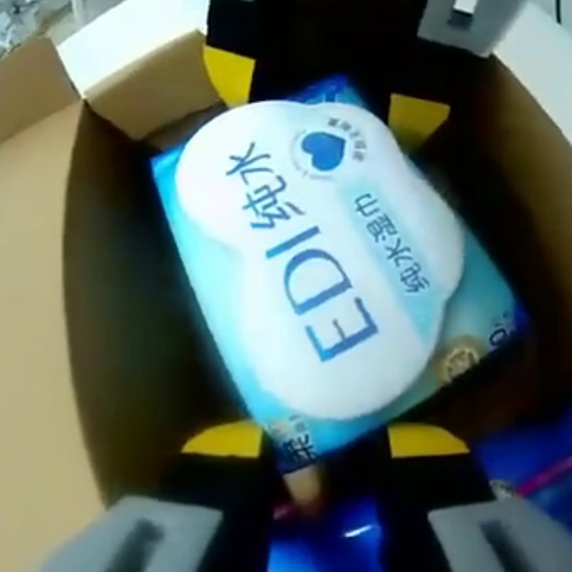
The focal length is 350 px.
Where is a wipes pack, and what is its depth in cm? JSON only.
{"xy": [350, 298], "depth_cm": 9.8}
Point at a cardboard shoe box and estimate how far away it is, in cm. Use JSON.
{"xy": [29, 369], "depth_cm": 7.7}
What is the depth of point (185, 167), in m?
0.113
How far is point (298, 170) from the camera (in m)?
0.109
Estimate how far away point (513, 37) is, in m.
0.210
